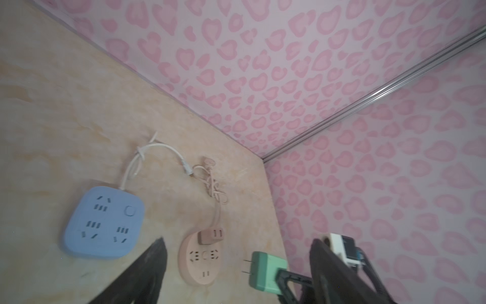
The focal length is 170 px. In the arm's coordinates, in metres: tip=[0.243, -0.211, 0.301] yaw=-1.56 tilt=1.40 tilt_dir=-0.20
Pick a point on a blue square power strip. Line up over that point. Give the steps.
Blue square power strip: at (104, 224)
Spot straight below the gripper: below the image
Offset right in the image ≈ -0.015 m
Offset up in the image ≈ 0.089 m
Image right, in the arm's axes = (cos(yaw), sin(yaw)) = (cos(-1.56), sin(-1.56)) = (0.011, -1.000)
Image up, in the arm's axes = (-sin(yaw), cos(yaw)) = (1.000, 0.011)
Move = offset right × image right + offset up × image up = -0.015 × (0.011, -1.000) + 0.089 × (1.000, 0.011) = (0.089, 0.016) m
Goal = tip + move = (0.243, -0.211) + (0.089, 0.016) = (0.332, -0.195) m
Distance to move = √(0.089² + 0.016²) = 0.090 m
Lined up before moving (within 0.02 m)? 0.090 ≥ 0.02, so no
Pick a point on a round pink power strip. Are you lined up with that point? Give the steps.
Round pink power strip: at (200, 263)
Spot straight below the gripper: below the image
Offset right in the image ≈ 0.183 m
Offset up in the image ≈ 0.081 m
Image right, in the arm's axes = (cos(yaw), sin(yaw)) = (cos(-1.56), sin(-1.56)) = (0.011, -1.000)
Image up, in the arm's axes = (-sin(yaw), cos(yaw)) = (1.000, 0.011)
Move = offset right × image right + offset up × image up = 0.183 × (0.011, -1.000) + 0.081 × (1.000, 0.011) = (0.083, -0.182) m
Goal = tip + move = (0.243, -0.211) + (0.083, -0.182) = (0.326, -0.393) m
Distance to move = √(0.083² + (-0.182)²) = 0.200 m
Lined up (within 0.02 m)? 0.200 ≥ 0.02, so no
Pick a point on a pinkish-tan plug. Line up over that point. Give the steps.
Pinkish-tan plug: at (211, 235)
Spot straight below the gripper: below the image
Offset right in the image ≈ 0.167 m
Offset up in the image ≈ 0.118 m
Image right, in the arm's axes = (cos(yaw), sin(yaw)) = (cos(-1.56), sin(-1.56)) = (0.011, -1.000)
Image up, in the arm's axes = (-sin(yaw), cos(yaw)) = (1.000, 0.011)
Move = offset right × image right + offset up × image up = 0.167 × (0.011, -1.000) + 0.118 × (1.000, 0.011) = (0.120, -0.166) m
Goal = tip + move = (0.243, -0.211) + (0.120, -0.166) = (0.363, -0.377) m
Distance to move = √(0.120² + (-0.166)²) = 0.205 m
Lined up before moving (within 0.02 m)? 0.205 ≥ 0.02, so no
